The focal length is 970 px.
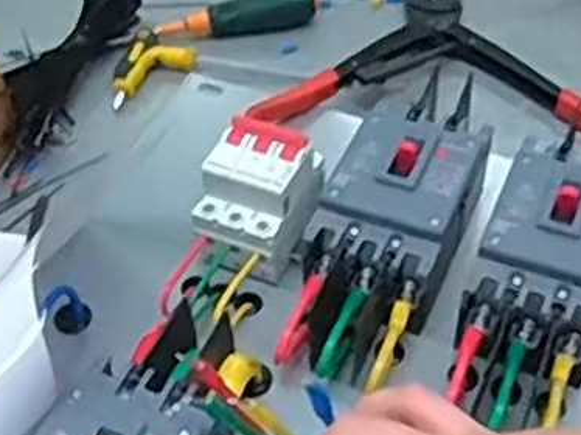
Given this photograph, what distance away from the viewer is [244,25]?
2.695 feet

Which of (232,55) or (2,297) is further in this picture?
(232,55)

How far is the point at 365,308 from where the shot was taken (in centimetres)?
55.6

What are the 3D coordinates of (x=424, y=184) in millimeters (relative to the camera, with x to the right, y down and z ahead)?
(77, -19, 557)

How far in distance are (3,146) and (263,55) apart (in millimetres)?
227

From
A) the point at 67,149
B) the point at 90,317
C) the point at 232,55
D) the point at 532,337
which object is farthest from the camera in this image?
the point at 232,55

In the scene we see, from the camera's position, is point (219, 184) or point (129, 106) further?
point (129, 106)

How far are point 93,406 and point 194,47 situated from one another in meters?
0.42

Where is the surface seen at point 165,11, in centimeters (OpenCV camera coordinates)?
(-10.8, -17.8, 85.1)

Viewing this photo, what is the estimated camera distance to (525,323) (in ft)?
1.75

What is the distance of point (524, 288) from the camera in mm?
527

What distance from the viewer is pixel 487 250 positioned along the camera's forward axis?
52.9 centimetres

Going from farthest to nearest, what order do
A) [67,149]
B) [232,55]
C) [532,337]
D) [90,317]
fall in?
[232,55], [67,149], [90,317], [532,337]

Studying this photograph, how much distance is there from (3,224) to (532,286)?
365mm

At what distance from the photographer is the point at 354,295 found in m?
0.55

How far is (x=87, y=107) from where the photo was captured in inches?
29.99

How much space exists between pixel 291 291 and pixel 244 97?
0.20 meters

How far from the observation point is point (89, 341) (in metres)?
0.59

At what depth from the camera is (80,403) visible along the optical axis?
1.528ft

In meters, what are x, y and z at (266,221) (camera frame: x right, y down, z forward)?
(-0.014, 0.002, 0.567)

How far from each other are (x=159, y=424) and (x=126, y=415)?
0.02 metres

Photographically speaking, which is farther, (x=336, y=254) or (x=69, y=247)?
(x=69, y=247)

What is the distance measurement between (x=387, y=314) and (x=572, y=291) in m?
0.10
